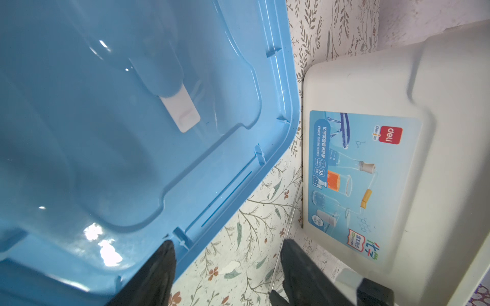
Which way does the blue lid located at (132, 132) travel if it's shoved outward, away from the photo's middle, left or right? left
Which arrow key, right or left, moves a cursor on this image from the blue lid located at (132, 132) toward the rod located at (289, 225)? right
In pixel coordinates with the origin at the top-left and y increasing downward, which has the larger y value: the blue lid located at (132, 132) or the rod located at (289, 225)? the rod
